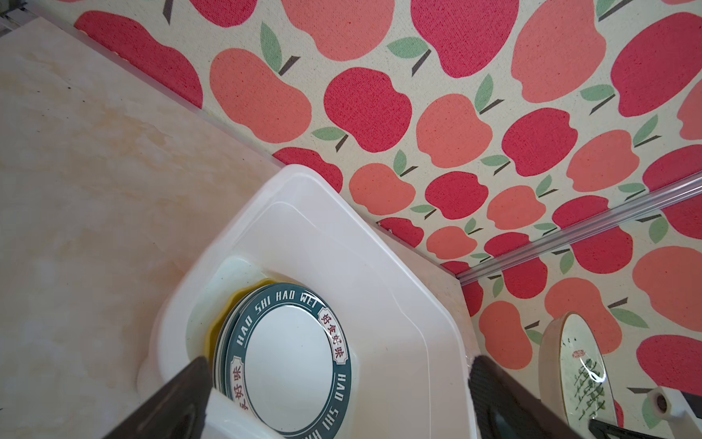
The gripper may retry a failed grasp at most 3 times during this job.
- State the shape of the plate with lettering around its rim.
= Round
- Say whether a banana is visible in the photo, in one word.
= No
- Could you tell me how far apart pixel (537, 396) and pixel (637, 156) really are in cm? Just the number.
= 61.0
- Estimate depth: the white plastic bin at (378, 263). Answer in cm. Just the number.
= 35.1
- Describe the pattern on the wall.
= Red and pink apples with leaves
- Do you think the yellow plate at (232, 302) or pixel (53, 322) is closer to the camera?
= pixel (53, 322)
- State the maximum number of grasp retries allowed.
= 3 retries
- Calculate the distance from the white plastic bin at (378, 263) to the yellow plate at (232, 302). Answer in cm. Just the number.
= 18.6
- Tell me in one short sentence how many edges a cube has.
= A cube has 12 edges.
